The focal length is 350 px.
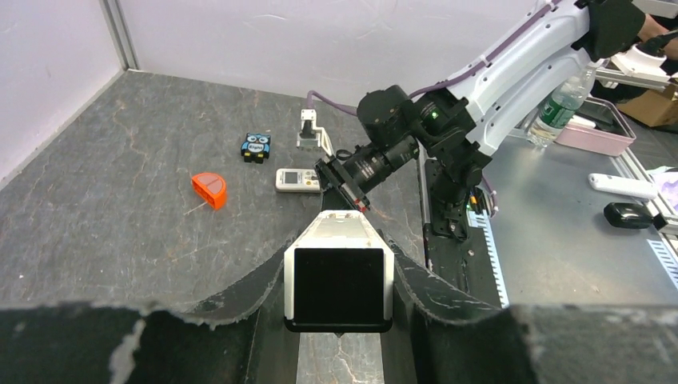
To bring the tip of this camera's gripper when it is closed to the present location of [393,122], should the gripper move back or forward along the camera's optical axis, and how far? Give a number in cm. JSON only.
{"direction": "forward", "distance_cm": 29.1}

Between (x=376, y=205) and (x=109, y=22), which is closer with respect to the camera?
(x=376, y=205)

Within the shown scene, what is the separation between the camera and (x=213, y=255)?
0.53 m

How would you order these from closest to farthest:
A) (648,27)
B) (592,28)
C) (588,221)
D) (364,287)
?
1. (364,287)
2. (592,28)
3. (588,221)
4. (648,27)

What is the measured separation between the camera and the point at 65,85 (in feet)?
2.24

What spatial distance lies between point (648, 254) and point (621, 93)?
3.002ft

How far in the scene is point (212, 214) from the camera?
58.1cm

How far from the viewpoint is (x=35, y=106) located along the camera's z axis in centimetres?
62.3

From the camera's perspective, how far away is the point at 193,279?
500 mm

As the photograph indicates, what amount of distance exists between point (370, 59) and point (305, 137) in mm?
395

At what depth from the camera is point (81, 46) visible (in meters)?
0.71

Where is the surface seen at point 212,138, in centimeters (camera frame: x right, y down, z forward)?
(-27.1, -11.3, 70.6)

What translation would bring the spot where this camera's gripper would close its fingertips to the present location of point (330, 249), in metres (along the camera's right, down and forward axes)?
(-0.002, -0.003, -0.052)

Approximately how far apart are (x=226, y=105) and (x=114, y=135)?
23.2 cm

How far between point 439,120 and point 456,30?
392mm

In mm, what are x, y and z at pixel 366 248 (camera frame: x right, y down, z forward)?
(6, 15, 94)

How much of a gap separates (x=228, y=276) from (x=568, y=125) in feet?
2.81

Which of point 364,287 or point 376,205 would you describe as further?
point 376,205

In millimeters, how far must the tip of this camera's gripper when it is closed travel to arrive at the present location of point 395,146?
351

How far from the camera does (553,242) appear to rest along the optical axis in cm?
65.2

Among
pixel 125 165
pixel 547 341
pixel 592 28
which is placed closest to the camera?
pixel 547 341

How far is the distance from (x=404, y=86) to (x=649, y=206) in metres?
0.61

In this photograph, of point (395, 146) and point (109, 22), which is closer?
point (395, 146)

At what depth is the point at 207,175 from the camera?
0.59 m

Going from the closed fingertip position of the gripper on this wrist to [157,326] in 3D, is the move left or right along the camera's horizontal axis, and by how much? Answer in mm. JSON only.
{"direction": "left", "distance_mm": 16}

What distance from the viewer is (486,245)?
0.62 m

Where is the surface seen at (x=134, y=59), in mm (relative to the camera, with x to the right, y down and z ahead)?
(-520, -330, 848)
